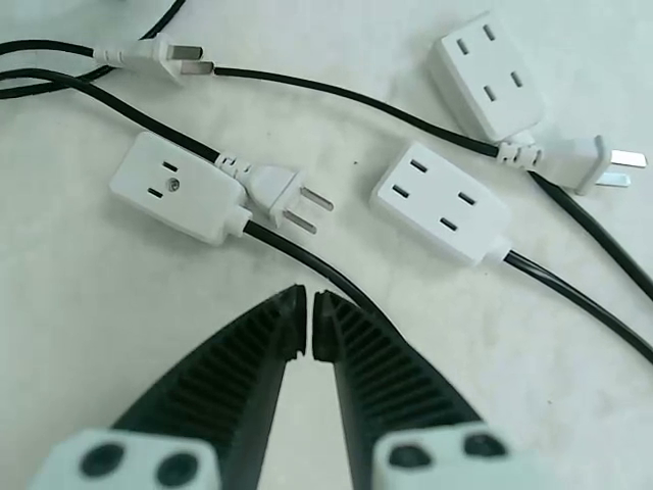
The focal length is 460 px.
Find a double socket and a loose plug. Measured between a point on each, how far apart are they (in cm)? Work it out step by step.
Double socket: at (441, 203), depth ≈ 17.7 cm
Loose plug: at (272, 194), depth ≈ 19.2 cm
Gap in the image plane ≈ 6.7 cm
Depth gap = 19.2 − 17.7 = 1.5 cm
Total distance = √(gap in the image plane² + depth gap²) = √(6.7² + 1.5²) = 6.9 cm
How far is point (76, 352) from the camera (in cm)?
18.8
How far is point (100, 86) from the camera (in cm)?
21.3
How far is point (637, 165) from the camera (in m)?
0.18
